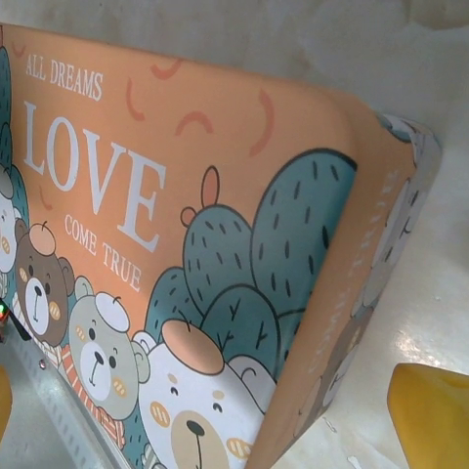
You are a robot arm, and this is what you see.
**Question:** How far should I advance the hand so its fingertips are level with the tin near column 178, row 244? No need to be exact.
**Answer:** 2 centimeters.

**Question:** Relative to the gripper's current aim, how far over and up or down is the tin near column 178, row 244? No need to be exact.
**Answer:** Left 1 centimeter, up 3 centimeters.

